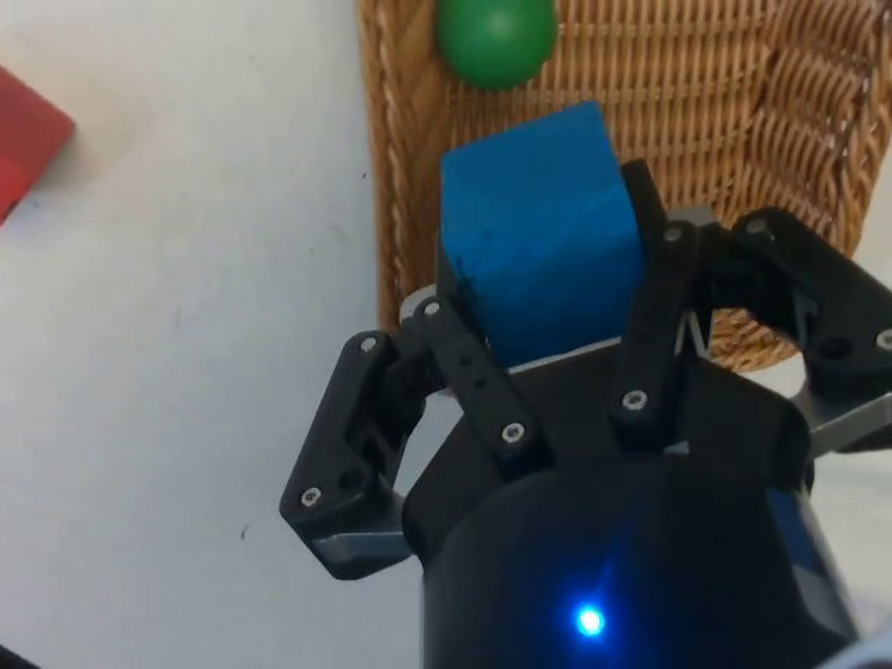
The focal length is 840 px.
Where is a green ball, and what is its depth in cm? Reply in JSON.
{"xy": [494, 38], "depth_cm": 28.4}
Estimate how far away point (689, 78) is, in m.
0.340
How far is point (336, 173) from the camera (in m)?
0.379
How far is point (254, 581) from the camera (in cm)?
57.7
